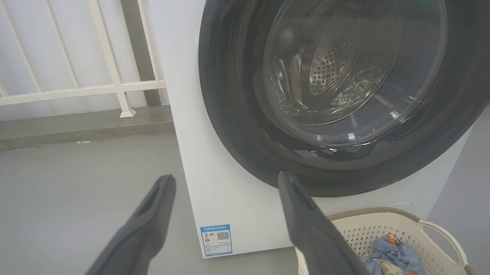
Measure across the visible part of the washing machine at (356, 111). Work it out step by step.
Real size ≈ 52.1 cm
Edges: (172, 111), (481, 111)
Size in pixels = 481 - 172 = 309 px
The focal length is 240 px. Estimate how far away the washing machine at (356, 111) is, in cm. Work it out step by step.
Distance from the camera = focal length * real size / size in pixels = 240 * 52.1 / 309 = 40.5 cm
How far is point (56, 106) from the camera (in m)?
1.300
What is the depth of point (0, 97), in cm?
115.0
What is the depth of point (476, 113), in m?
0.394
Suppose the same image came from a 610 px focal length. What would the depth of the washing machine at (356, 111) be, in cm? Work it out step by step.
Distance from the camera = focal length * real size / size in pixels = 610 * 52.1 / 309 = 102.9 cm
